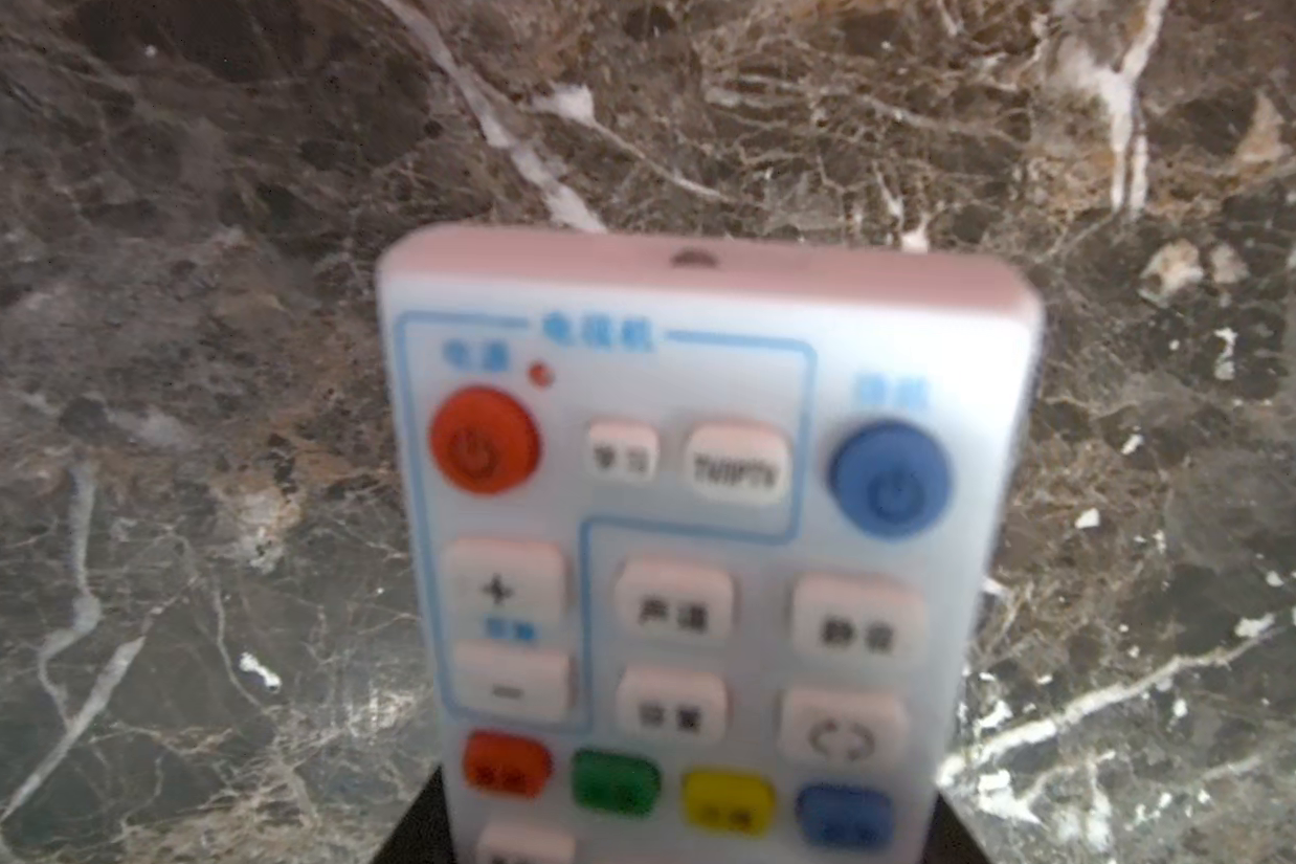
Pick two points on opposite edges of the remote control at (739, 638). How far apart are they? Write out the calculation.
True span ≈ 4.6 cm
Opposite edges: (422, 621), (964, 651)
Span in the image = √((964 − 422)² + (651 − 621)²) = 543 px
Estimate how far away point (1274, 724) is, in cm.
19.2
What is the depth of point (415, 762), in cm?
15.4
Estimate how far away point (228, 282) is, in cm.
13.6
